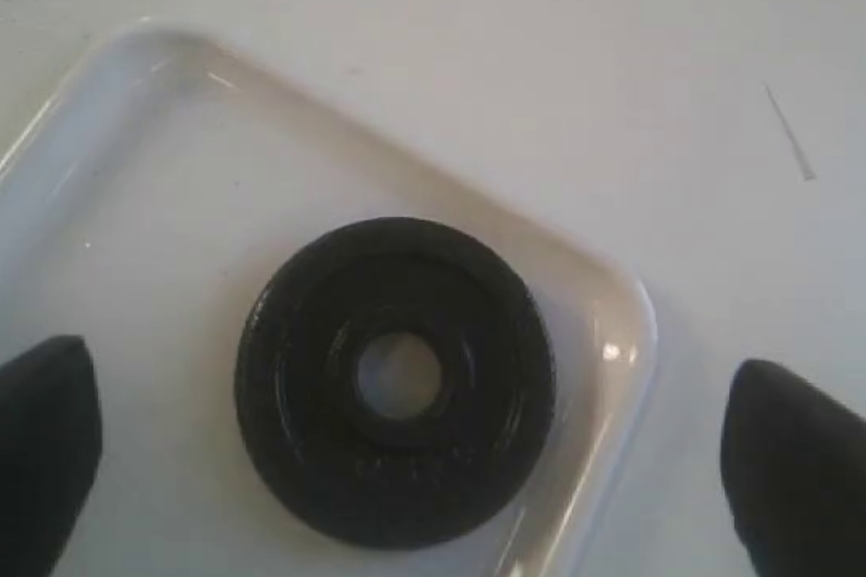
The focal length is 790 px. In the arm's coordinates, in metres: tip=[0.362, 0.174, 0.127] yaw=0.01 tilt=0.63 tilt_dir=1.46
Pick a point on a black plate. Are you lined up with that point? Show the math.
Black plate: pixel (394, 380)
Going straight down, the gripper lands at: (386, 440)
Offset right in the image ≈ 0.002 m
Offset up in the image ≈ 0.017 m
Image right, in the arm's axes = (cos(yaw), sin(yaw)) = (cos(0.01), sin(0.01)) = (1.000, 0.010)
Image up, in the arm's axes = (-sin(yaw), cos(yaw)) = (-0.010, 1.000)
Move = offset right × image right + offset up × image up = 0.002 × (1.000, 0.010) + 0.017 × (-0.010, 1.000) = (0.002, 0.017) m
Goal = tip + move = (0.362, 0.174) + (0.002, 0.017) = (0.364, 0.191) m
Length of the move = √(0.002² + 0.017²) = 0.017 m
Lined up (within 0.02 m)? 0.017 < 0.02, so yes
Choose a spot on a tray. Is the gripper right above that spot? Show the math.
Tray: pixel (163, 195)
Going straight down, the gripper lands at: (386, 440)
Offset right in the image ≈ -0.071 m
Offset up in the image ≈ 0.073 m
Image right, in the arm's axes = (cos(yaw), sin(yaw)) = (cos(0.01), sin(0.01)) = (1.000, 0.010)
Image up, in the arm's axes = (-sin(yaw), cos(yaw)) = (-0.010, 1.000)
Move = offset right × image right + offset up × image up = -0.071 × (1.000, 0.010) + 0.073 × (-0.010, 1.000) = (-0.072, 0.072) m
Goal = tip + move = (0.362, 0.174) + (-0.072, 0.072) = (0.290, 0.246) m
Length of the move = √((-0.072)² + 0.072²) = 0.102 m
Lined up (within 0.02 m)? 0.102 ≥ 0.02, so no
